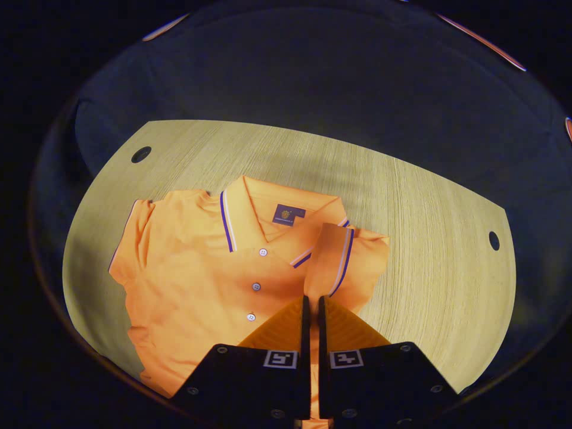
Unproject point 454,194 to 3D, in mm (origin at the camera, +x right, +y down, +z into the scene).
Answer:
(361, -54, 293)

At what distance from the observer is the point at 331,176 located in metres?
0.293

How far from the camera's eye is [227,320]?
167 mm

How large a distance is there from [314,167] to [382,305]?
25.2cm

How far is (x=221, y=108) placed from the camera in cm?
32.8

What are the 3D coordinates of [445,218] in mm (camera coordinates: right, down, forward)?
(291, 6, 261)

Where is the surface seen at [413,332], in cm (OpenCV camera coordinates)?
(16.3, 17.9, 16.4)

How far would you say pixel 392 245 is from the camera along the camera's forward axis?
0.765 ft

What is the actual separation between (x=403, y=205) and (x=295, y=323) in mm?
270

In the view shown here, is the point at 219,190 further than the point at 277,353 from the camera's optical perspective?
Yes

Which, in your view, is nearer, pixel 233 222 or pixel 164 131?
pixel 233 222

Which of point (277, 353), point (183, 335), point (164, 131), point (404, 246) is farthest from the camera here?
point (164, 131)

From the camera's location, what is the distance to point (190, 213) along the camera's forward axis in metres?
0.238

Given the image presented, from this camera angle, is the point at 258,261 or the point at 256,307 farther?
the point at 258,261

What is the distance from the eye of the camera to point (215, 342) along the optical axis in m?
0.154

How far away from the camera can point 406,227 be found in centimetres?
24.8

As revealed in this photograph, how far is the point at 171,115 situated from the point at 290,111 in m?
0.325

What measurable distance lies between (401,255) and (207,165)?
340mm

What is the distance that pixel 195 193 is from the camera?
0.253 metres

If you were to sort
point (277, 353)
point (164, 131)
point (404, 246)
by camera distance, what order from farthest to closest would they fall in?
1. point (164, 131)
2. point (404, 246)
3. point (277, 353)

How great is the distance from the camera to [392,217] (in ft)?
0.843

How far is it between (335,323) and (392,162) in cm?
34.5

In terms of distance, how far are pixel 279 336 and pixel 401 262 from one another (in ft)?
0.692
